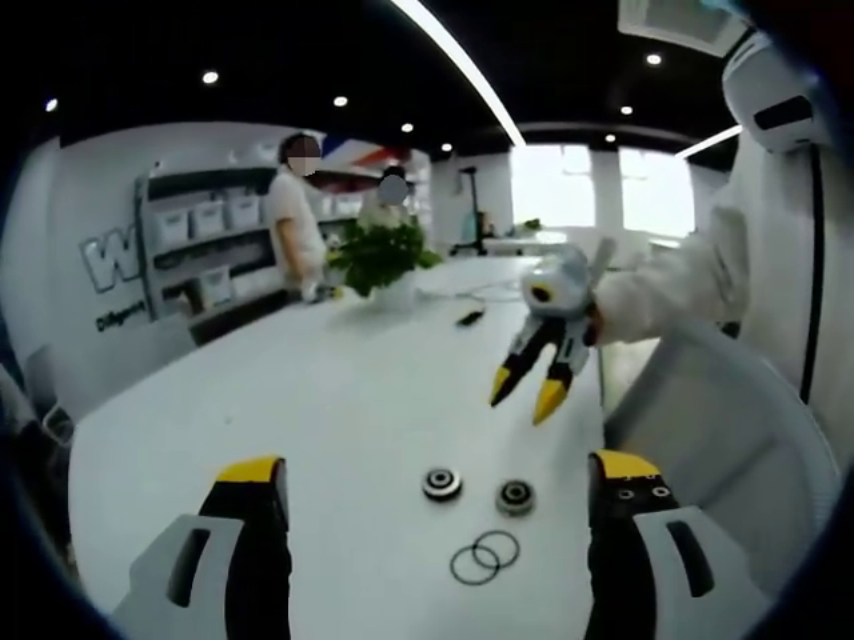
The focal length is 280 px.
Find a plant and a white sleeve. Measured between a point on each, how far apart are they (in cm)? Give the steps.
Plant: at (375, 254), depth ≈ 82.3 cm
White sleeve: at (630, 300), depth ≈ 30.2 cm
Gap in the image plane ≈ 46.5 cm
Depth gap = 82.3 - 30.2 = 52.1 cm
Straight-line distance = √(gap in the image plane² + depth gap²) = √(46.5² + 52.1²) = 69.8 cm
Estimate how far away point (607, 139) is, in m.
3.514
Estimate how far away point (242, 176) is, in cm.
179.6
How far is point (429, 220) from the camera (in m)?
4.701
